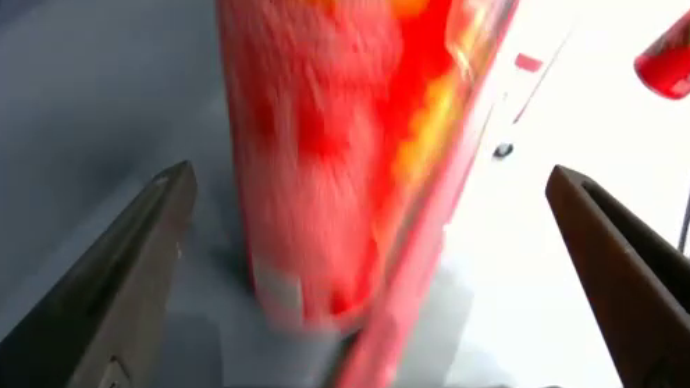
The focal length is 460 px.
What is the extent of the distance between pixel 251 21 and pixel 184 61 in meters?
0.23

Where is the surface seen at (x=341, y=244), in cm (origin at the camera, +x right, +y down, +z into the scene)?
(-0.1, 1.7, 15.6)

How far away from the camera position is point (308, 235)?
149mm

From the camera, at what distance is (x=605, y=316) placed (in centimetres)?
10.2

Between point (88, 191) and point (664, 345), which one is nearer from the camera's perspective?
point (664, 345)

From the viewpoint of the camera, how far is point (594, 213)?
10.6 centimetres

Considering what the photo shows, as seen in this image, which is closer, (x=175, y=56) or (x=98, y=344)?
(x=98, y=344)

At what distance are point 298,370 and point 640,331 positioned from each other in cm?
14.1

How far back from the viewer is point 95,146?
258 millimetres

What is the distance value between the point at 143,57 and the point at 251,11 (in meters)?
0.24

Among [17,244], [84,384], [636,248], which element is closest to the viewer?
[84,384]

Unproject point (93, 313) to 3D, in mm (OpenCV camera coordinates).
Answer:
(-43, 21, 77)

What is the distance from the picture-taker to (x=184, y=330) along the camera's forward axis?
0.665 feet

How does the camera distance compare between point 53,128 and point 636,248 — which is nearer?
point 636,248

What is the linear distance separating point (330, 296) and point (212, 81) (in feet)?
0.60

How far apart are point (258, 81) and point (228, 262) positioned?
5.35 inches

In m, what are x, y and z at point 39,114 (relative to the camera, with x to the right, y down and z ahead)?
(-0.180, -0.047, 0.267)

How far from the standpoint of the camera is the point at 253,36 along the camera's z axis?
99 mm

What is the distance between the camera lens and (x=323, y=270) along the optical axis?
166 mm

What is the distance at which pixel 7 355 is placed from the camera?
70mm

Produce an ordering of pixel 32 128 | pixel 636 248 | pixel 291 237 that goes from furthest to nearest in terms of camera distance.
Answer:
pixel 32 128 > pixel 291 237 > pixel 636 248

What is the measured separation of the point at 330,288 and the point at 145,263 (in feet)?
0.30

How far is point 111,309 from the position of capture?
3.11 inches
